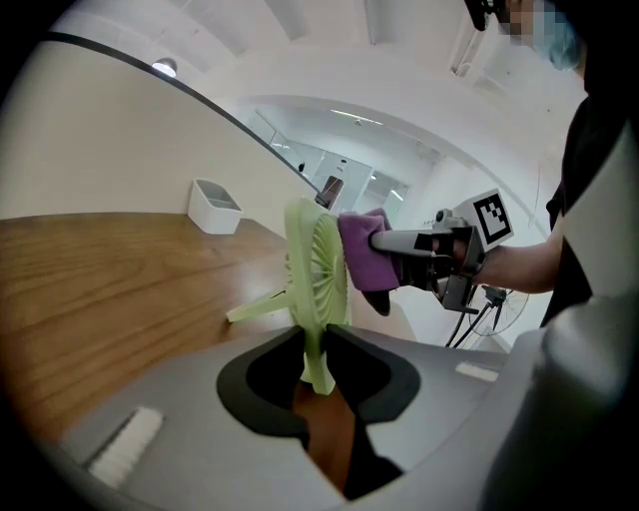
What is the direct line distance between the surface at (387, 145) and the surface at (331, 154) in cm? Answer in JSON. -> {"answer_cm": 134.7}
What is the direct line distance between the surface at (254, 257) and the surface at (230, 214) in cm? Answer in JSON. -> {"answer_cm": 11.6}
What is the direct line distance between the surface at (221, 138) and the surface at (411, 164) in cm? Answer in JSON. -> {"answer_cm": 387.8}
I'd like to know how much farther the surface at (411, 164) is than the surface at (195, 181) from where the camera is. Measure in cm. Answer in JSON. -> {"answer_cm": 251.4}
